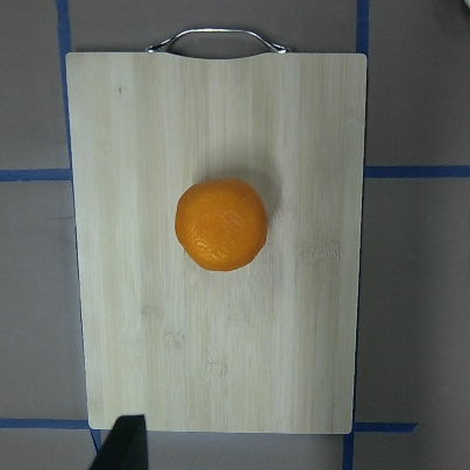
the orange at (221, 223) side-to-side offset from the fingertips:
left by 4.5 cm
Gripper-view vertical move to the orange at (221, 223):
up
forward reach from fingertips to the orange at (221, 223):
23.1 cm
